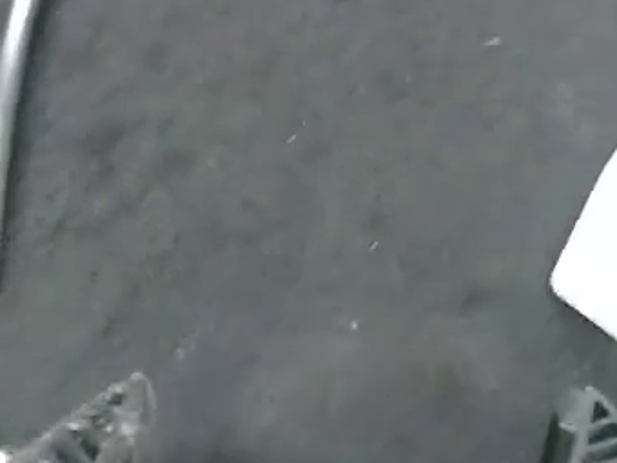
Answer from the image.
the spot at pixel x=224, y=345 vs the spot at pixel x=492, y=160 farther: The spot at pixel x=492, y=160
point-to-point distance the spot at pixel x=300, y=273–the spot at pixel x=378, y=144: 3.4 centimetres
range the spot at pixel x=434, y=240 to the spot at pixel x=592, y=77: 6.0 centimetres
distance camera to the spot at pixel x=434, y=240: 18.0 centimetres
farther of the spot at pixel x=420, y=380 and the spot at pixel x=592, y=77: The spot at pixel x=592, y=77
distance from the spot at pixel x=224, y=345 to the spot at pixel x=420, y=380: 4.3 centimetres
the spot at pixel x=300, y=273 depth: 16.7 centimetres
